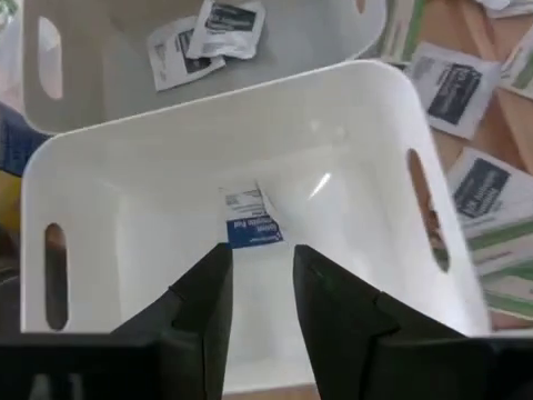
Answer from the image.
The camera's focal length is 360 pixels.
**What's the distance to the white tray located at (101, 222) from the camera position? Answer in a sentence.**
That's 23.7 cm.

**Relative to the gripper, how far over to the left or right is the white tray? Tell me briefly.**
About 10.0 cm to the left.

